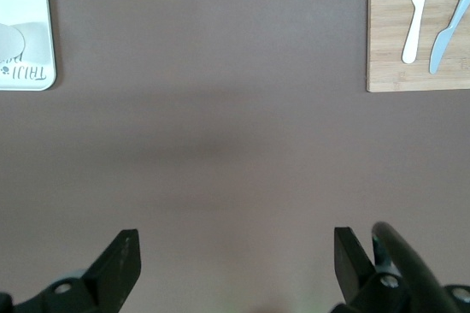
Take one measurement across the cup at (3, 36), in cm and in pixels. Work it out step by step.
True size ~ 5.9 cm
Opposite edges: (3, 24), (3, 60)
Size in the image = 60 - 24 = 36 px
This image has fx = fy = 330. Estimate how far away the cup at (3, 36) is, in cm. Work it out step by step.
Depth = focal length * true size / size in the image = 330 * 5.9 / 36 = 54.1 cm
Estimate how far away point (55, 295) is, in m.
0.100
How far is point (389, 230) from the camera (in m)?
0.130
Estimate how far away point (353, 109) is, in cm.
60.6
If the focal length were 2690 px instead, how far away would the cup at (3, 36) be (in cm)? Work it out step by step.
Depth = focal length * true size / size in the image = 2690 * 5.9 / 36 = 440.9 cm
